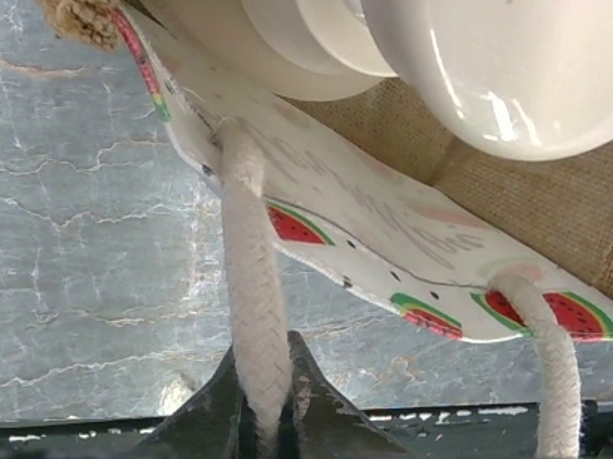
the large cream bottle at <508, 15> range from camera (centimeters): 6.4
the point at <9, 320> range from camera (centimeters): 26.7
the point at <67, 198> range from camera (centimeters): 25.5
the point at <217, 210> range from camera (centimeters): 28.5
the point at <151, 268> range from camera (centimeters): 28.4
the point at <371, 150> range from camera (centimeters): 28.0
